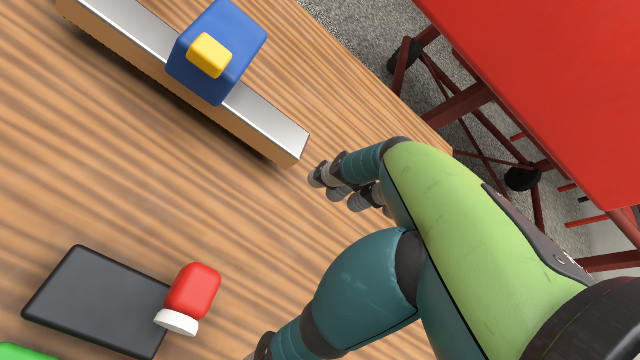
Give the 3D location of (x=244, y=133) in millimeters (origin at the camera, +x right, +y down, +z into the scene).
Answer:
(-87, -53, 383)

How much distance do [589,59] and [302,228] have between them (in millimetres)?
998

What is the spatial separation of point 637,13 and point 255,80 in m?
0.972

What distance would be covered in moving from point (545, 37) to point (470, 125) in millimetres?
1884

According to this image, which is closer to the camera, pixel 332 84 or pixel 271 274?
pixel 271 274

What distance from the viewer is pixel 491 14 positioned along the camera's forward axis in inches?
35.63

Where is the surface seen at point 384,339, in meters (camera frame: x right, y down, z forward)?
(0.087, 0.216, 0.451)

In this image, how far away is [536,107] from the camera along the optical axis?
1079 millimetres

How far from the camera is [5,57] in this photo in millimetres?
302

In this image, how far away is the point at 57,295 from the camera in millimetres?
248

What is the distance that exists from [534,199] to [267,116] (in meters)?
2.660

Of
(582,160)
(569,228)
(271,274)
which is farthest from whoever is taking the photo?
(569,228)

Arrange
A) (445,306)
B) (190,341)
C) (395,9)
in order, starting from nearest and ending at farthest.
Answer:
(445,306) → (190,341) → (395,9)

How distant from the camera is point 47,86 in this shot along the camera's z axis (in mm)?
314

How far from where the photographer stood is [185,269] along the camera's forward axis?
287 mm

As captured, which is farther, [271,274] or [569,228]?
[569,228]

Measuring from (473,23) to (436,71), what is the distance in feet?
4.410

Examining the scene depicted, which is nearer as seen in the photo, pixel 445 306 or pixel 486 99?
pixel 445 306

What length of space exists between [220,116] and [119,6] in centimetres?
13.8

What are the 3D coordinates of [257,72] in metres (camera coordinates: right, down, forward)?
(-0.091, -0.156, 0.484)

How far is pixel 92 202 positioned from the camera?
303mm

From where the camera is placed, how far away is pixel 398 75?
1840 millimetres

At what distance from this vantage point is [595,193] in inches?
50.73
